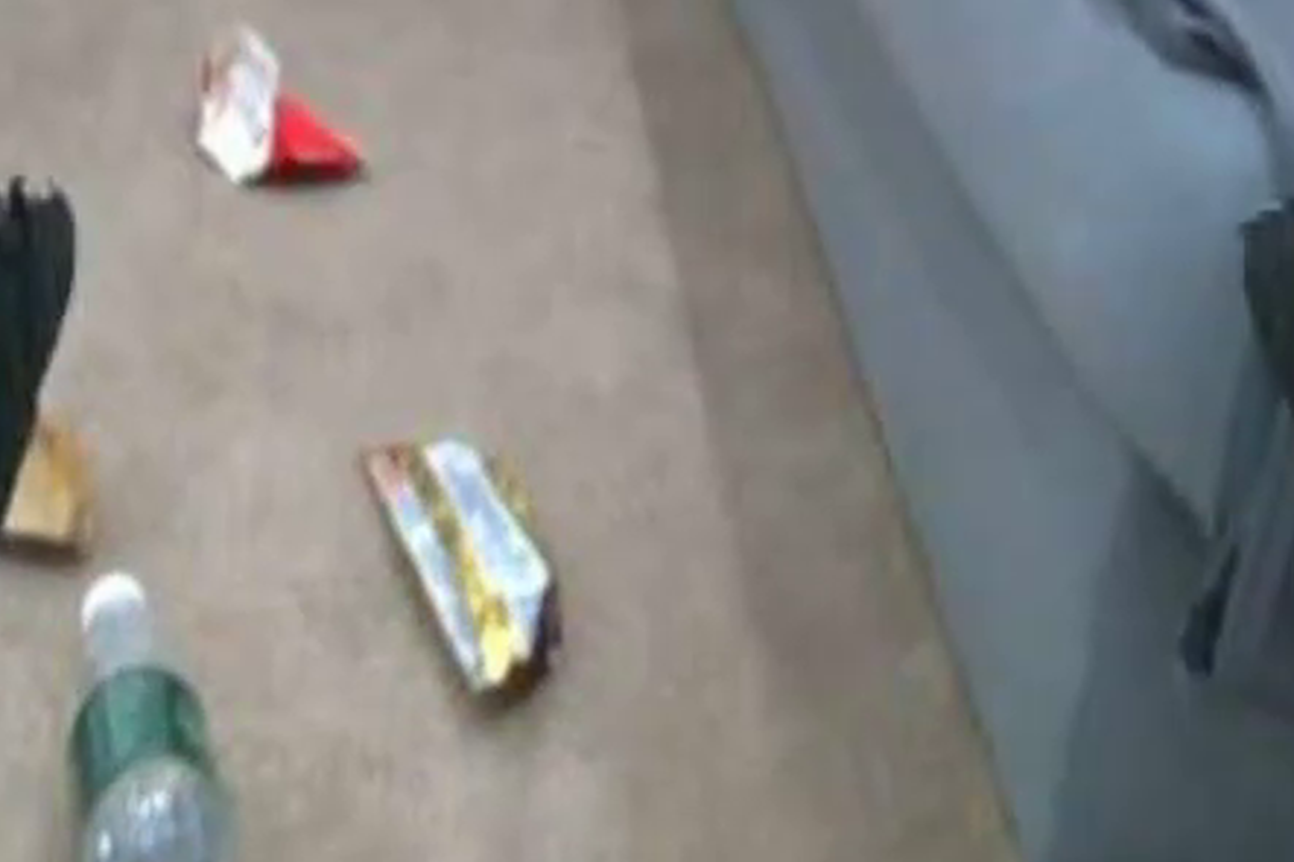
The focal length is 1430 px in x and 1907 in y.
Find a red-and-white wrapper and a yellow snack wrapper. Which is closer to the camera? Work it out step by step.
Red-and-white wrapper: pixel (267, 118), depth ≈ 111.1 cm
Yellow snack wrapper: pixel (465, 565), depth ≈ 75.8 cm
Comparison: 75.8 < 111.1
Closer to the camera: yellow snack wrapper
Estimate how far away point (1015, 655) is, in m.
0.673
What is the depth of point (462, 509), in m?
0.796
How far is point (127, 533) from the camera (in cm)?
78.7
